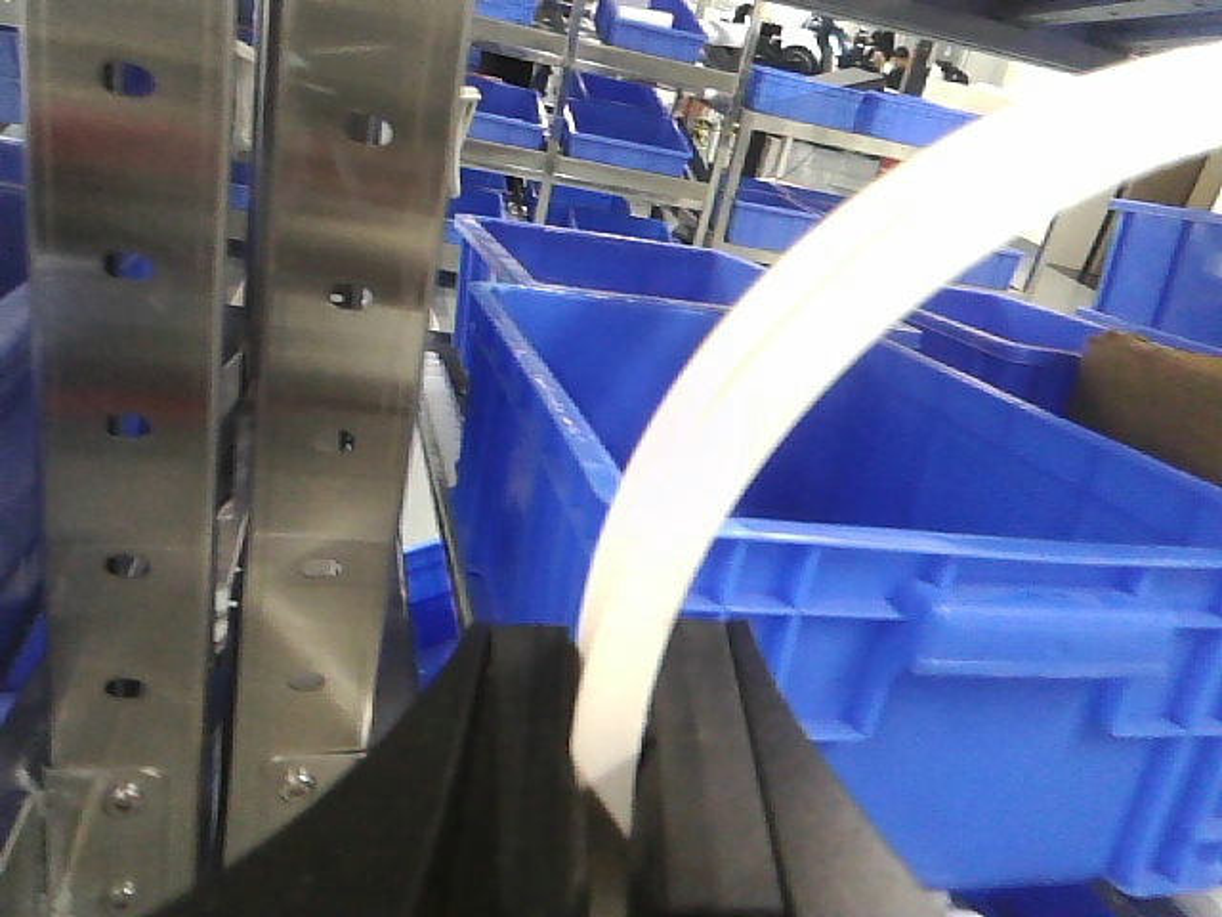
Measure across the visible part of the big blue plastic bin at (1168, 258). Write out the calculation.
Actual size ≈ 15.6 cm
Opposite edges: (1157, 327), (1177, 209)
Size in pixels = sqrt((1177 - 1157)^2 + (327 - 209)^2) = 120 px
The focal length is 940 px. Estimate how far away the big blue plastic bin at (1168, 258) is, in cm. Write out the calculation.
Depth = focal length * actual size / size in pixels = 940 * 15.6 / 120 = 122.2 cm
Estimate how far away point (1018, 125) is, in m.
0.099
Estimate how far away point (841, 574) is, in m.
0.325
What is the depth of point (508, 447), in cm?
50.8
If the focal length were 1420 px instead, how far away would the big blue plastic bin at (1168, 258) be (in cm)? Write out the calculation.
Depth = focal length * actual size / size in pixels = 1420 * 15.6 / 120 = 184.6 cm
